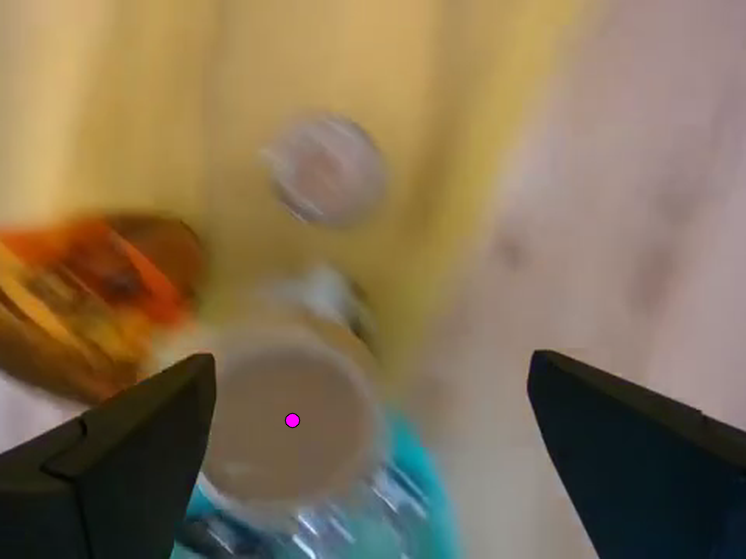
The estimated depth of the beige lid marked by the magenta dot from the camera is 131 millimetres.
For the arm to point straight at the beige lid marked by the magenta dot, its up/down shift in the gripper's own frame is 23 millimetres down.
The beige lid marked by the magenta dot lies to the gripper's left.
